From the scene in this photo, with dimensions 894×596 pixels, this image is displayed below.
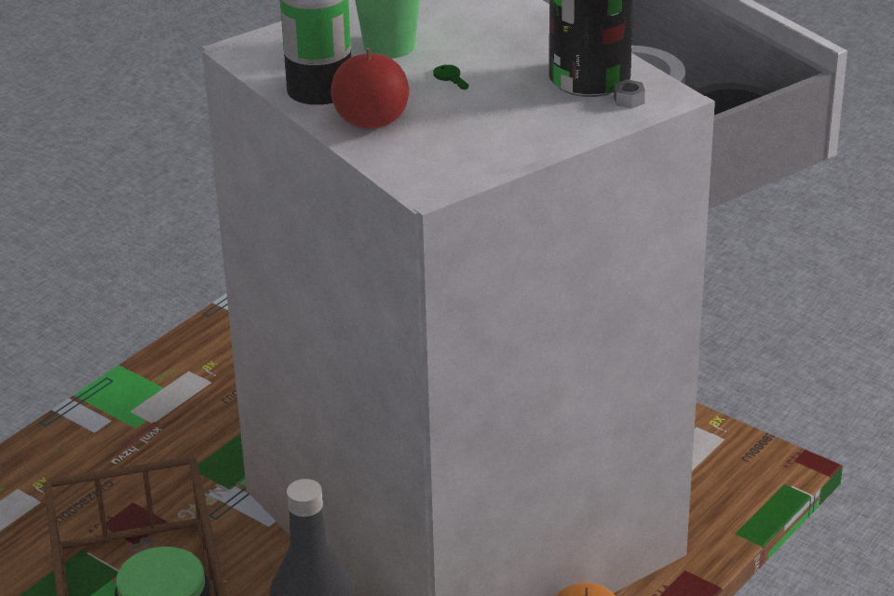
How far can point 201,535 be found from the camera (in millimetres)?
2129

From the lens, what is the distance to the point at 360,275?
1.777 metres

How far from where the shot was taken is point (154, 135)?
4.542 m

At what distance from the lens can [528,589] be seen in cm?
197.0

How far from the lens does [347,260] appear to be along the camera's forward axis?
5.869ft

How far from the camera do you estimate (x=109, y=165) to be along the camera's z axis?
4.439 m

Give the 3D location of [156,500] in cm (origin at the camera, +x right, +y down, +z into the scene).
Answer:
(-31.5, 22.0, 219.2)

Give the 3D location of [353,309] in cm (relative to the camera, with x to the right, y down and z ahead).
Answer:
(-8.4, 1.0, 181.5)

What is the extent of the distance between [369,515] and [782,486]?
19.75 inches

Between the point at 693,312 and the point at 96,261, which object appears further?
the point at 96,261

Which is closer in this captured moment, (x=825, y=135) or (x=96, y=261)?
(x=825, y=135)

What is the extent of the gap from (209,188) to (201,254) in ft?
0.845

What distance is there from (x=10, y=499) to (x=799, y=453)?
0.866 m

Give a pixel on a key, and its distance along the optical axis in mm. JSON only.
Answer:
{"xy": [450, 74], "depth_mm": 1839}

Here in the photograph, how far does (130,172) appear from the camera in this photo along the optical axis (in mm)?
4411

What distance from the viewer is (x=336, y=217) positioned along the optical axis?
5.832 feet

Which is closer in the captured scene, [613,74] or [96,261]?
[613,74]

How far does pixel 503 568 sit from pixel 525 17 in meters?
0.528
